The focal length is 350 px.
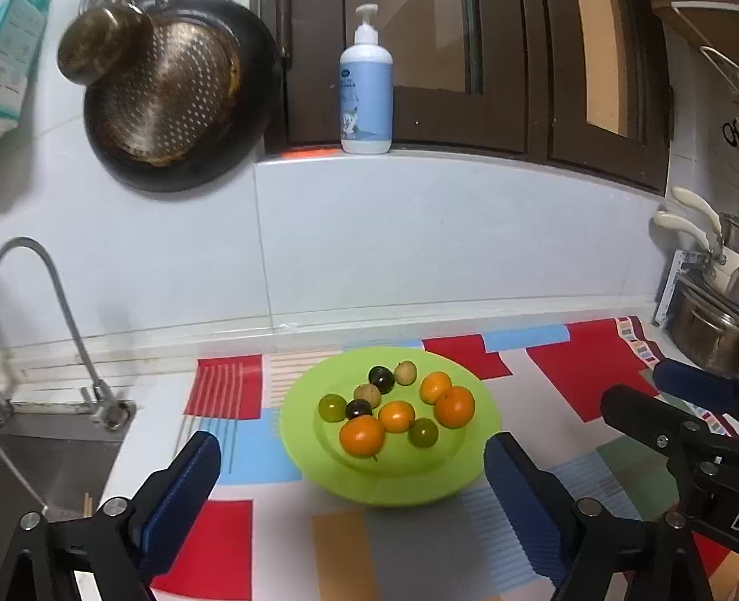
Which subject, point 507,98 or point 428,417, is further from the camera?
point 507,98

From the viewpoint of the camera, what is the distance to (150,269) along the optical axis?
36.0cm

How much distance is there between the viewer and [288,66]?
0.350 m

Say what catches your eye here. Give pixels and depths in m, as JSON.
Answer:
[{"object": "soap bottle", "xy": [366, 91], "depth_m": 0.328}, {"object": "colourful mat", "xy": [413, 576], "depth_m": 0.189}, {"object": "green plate", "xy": [401, 478], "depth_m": 0.265}, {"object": "pan", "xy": [176, 97], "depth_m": 0.251}, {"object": "tap", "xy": [66, 310], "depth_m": 0.262}]

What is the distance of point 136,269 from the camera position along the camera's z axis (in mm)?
356

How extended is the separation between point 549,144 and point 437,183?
0.234 meters

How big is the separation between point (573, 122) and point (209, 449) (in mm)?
605

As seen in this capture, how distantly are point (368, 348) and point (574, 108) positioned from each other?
494 millimetres

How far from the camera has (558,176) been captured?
1.305 ft

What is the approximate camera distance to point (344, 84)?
1.084ft

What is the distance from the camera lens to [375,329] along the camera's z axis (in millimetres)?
436

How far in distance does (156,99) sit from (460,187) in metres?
0.343

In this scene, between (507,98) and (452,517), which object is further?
(507,98)

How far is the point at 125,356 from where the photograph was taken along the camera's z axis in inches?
15.13

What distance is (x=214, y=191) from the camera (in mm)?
340

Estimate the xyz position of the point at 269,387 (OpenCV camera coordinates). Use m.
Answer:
(-0.116, 0.100, 0.381)

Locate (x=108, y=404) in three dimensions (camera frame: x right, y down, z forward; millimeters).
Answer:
(-313, 116, 316)

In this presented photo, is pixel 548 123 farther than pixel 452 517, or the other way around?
pixel 548 123
